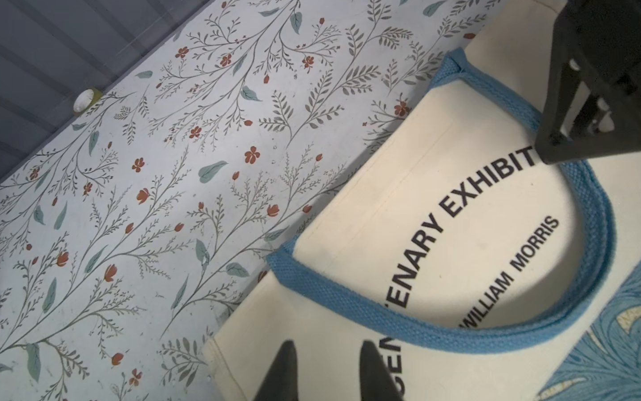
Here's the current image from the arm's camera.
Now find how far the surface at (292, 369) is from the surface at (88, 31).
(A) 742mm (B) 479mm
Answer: B
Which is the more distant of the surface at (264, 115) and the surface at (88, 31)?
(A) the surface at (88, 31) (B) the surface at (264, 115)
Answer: A
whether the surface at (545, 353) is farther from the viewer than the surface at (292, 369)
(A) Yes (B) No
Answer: A
